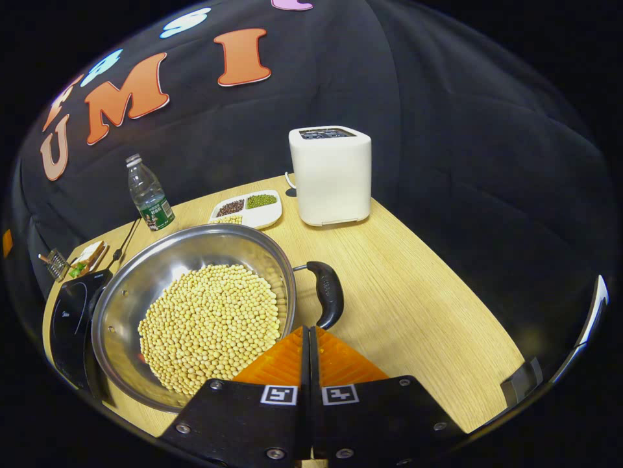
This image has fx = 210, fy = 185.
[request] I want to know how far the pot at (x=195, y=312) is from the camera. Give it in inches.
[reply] 7.8 inches
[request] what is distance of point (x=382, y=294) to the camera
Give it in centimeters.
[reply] 20.7 centimeters
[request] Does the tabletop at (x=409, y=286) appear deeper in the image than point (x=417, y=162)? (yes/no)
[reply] no
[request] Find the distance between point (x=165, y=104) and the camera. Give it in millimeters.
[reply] 360 millimeters
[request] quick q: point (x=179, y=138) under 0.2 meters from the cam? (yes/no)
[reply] no
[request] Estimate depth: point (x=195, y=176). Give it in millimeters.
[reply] 533 millimeters
